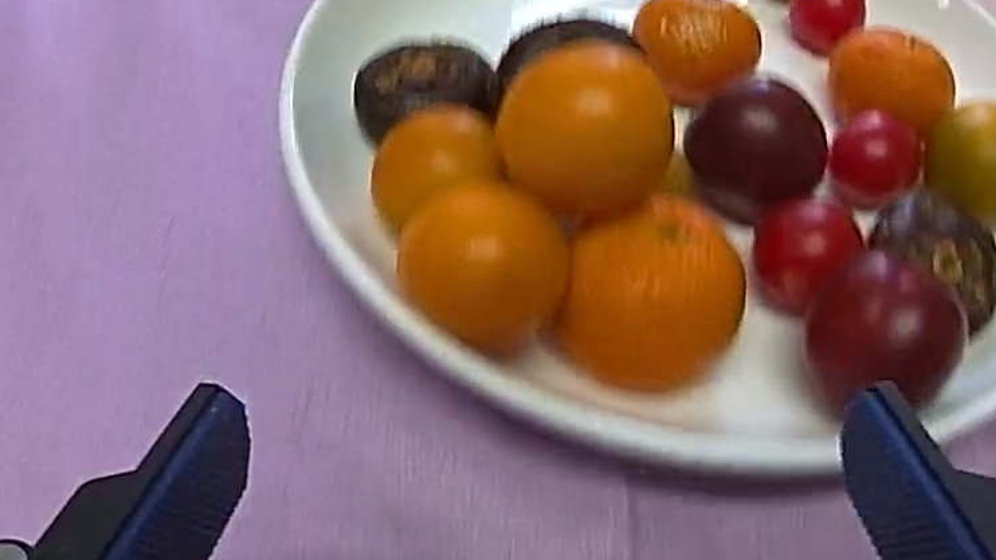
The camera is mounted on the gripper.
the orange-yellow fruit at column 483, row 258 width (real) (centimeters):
4
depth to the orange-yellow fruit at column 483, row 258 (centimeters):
16
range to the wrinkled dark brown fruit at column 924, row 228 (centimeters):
20
